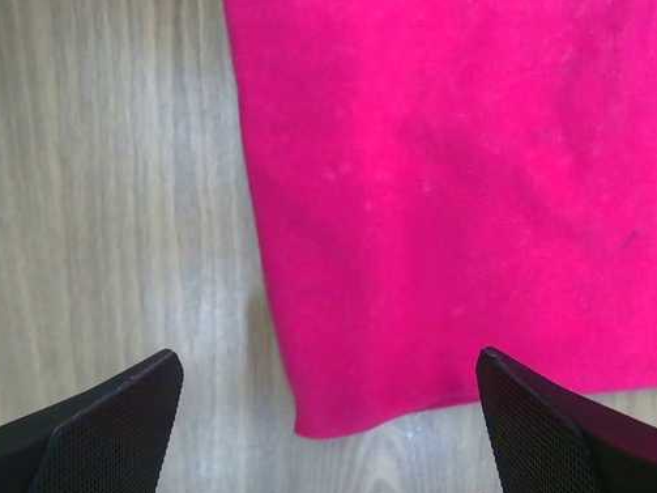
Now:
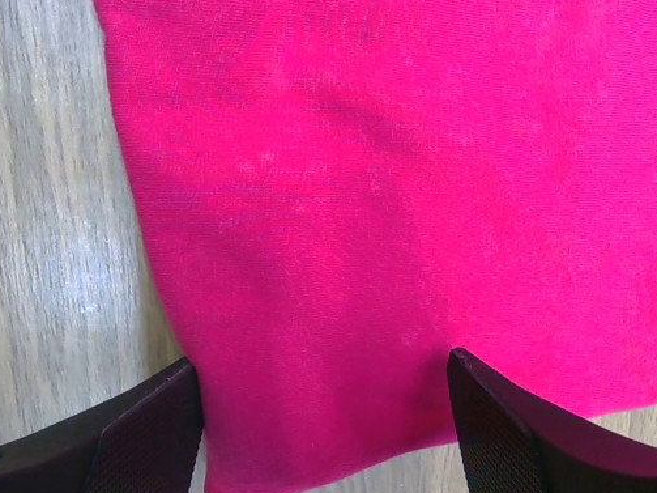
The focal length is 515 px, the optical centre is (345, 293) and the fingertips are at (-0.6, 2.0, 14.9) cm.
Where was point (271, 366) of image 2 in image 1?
[344, 323]
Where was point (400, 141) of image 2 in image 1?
[446, 153]
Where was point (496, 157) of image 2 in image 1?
[526, 162]
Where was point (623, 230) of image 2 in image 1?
[647, 221]
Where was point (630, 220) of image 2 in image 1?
[652, 212]
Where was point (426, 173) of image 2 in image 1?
[468, 176]
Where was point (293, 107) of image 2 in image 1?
[365, 130]
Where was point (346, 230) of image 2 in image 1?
[404, 222]
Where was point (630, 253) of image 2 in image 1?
[655, 240]
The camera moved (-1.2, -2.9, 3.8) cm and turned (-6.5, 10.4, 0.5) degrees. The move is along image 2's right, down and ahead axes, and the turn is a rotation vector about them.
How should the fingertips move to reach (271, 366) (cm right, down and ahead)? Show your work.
Same point in image 1: (344, 323)
Lens distortion: small
Without the rotation = (344, 323) rotated by (6.5, -10.4, -0.5) degrees = (249, 265)
Parallax in y = 265 - 366 = -101 px
Pixels from centre = 265 - 293 = -28 px
Depth = (focal length × move down - pixels from centre × move ahead) / parallax = (515 × (-2.9) - (-28) × 3.8) / (-101) = (-1493.5 - (-106.4)) / (-101) = -1387.1 / (-101) = 13.7 cm
Right of the camera = (x - centre x) × depth / focal length = (271 - 345) × 13.7 / 515 = -2.0 cm
Down from the camera = (y - centre y) × depth / focal length = (366 - 293) × 13.7 / 515 = 1.9 cm
From the fingertips = (right, down, depth) - fingertips = (-2.0, 1.9, 13.7) - (-0.6, 2.0, 14.9) = (-1.4, -0.1, -1.2) cm
Is that point where the fingertips would close? yes
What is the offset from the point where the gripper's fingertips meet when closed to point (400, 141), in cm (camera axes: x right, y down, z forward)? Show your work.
Same point in image 1: (446, 153)
Lens distortion: small
Without the rotation = (446, 153) rotated by (6.5, -10.4, -0.5) degrees = (352, 91)
Parallax in y = 91 - 141 = -50 px
Pixels from centre = 91 - 293 = -202 px
Depth = (focal length × move down - pixels from centre × move ahead) / parallax = (515 × (-2.9) - (-202) × 3.8) / (-50) = (-1493.5 - (-767.6)) / (-50) = -725.9 / (-50) = 14.5 cm
Right of the camera = (x - centre x) × depth / focal length = (400 - 345) × 14.5 / 515 = 1.5 cm
Down from the camera = (y - centre y) × depth / focal length = (141 - 293) × 14.5 / 515 = -4.3 cm
From the fingertips = (right, down, depth) - fingertips = (1.5, -4.3, 14.5) - (-0.6, 2.0, 14.9) = (2.1, -6.3, -0.4) cm
Is that point where the fingertips would close? no
